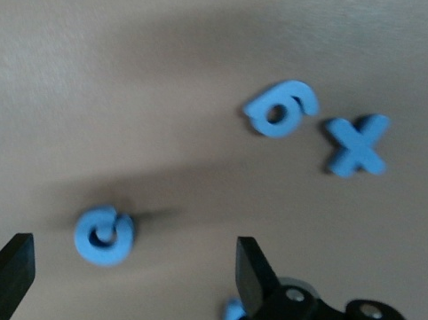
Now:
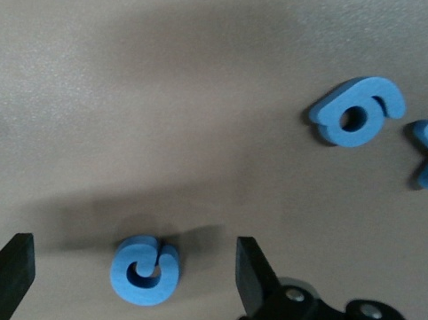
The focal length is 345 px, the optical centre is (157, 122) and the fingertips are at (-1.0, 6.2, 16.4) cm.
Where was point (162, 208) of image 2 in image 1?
[121, 183]
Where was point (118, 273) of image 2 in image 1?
[82, 236]
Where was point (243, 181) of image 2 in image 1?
[189, 163]
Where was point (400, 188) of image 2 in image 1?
[315, 172]
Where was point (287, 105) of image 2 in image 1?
[225, 100]
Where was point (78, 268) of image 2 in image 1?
[48, 232]
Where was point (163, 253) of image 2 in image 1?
[120, 220]
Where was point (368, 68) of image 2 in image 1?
[291, 73]
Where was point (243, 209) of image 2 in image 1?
[189, 187]
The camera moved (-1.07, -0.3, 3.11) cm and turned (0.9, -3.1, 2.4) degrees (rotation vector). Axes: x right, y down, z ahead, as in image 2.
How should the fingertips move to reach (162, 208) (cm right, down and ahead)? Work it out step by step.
In image 1: (121, 183)
Lens distortion: small
Corrected for the turn = (121, 183) rotated by (-0.9, 3.1, -2.4) degrees = (142, 189)
Parallax in x = 142 - 162 = -20 px
Pixels from centre = 142 - 157 = -15 px
Depth = (focal length * move right - pixels from centre * move ahead) / parallax = (345 * (-1.07) - (-15) * 3.11) / (-20) = (-369.15 - (-46.65)) / (-20) = -322.5 / (-20) = 16.1 cm
Right of the camera = (x - centre x) * depth / focal length = (162 - 157) * 16.1 / 345 = 0.2 cm
Down from the camera = (y - centre y) * depth / focal length = (208 - 122) * 16.1 / 345 = 4.0 cm
From the fingertips = (right, down, depth) - fingertips = (0.2, 4.0, 16.1) - (-1.0, 6.2, 16.4) = (1.2, -2.2, -0.3) cm
Between the fingers? no
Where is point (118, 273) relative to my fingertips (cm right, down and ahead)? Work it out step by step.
In image 1: (82, 236)
Lens distortion: small
Corrected for the turn = (82, 236) rotated by (-0.9, 3.1, -2.4) degrees = (106, 244)
Parallax in y = 244 - 273 = -29 px
Pixels from centre = 244 - 122 = 122 px
Depth = (focal length * move down - pixels from centre * move ahead) / parallax = (345 * (-0.3) - 122 * 3.11) / (-29) = (-103.5 - 379.42) / (-29) = -482.92 / (-29) = 16.7 cm
Right of the camera = (x - centre x) * depth / focal length = (118 - 157) * 16.7 / 345 = -1.9 cm
Down from the camera = (y - centre y) * depth / focal length = (273 - 122) * 16.7 / 345 = 7.3 cm
From the fingertips = (right, down, depth) - fingertips = (-1.9, 7.3, 16.7) - (-1.0, 6.2, 16.4) = (-0.9, 1.1, 0.3) cm
Between the fingers? maybe
